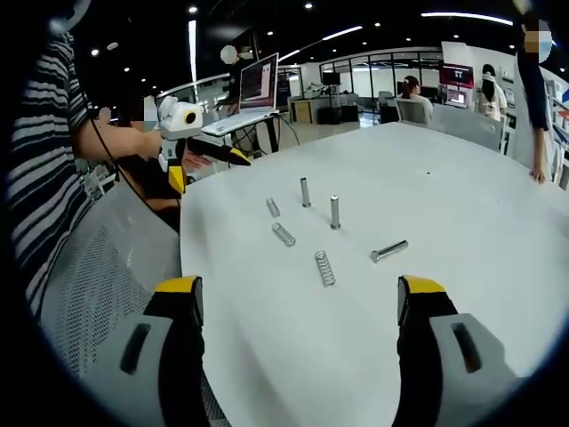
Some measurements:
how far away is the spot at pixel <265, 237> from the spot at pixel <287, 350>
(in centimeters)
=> Looks like 20.1 cm.
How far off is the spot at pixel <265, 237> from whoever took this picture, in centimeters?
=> It's 32.5 cm away.
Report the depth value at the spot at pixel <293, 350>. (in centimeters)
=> Close to 15.3 cm.
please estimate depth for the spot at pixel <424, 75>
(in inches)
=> 119.7 in, roughly.
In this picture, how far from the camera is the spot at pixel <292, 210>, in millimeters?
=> Roughly 391 mm.
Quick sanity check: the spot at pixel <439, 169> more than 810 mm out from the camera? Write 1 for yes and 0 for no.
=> 0
